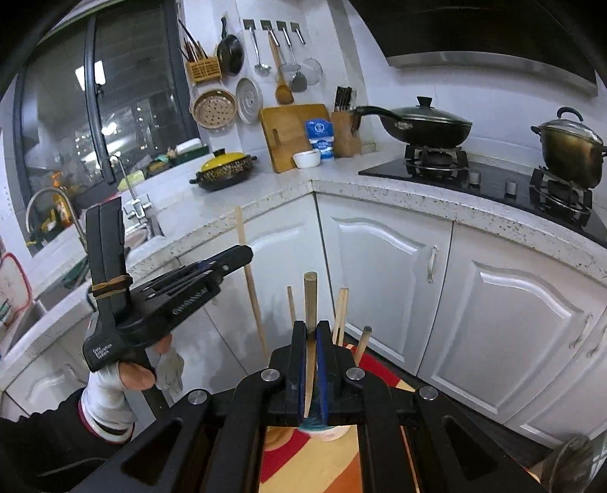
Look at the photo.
the bench seen at (288, 189)/the cup seen at (314, 425) closer to camera: the cup
closer to viewer the surface at (214, 409) vs the surface at (321, 349): the surface at (214, 409)
the surface at (428, 310) depth (from camera): 600 millimetres
the surface at (355, 167) z distance from camera: 748 millimetres
